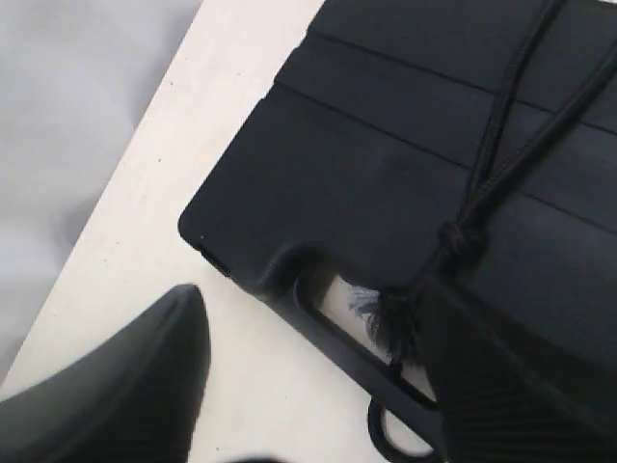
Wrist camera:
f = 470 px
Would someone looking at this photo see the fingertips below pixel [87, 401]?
no
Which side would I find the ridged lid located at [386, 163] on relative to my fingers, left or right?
right
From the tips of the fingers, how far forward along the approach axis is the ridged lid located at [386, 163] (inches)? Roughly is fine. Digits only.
5
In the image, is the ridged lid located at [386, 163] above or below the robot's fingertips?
above
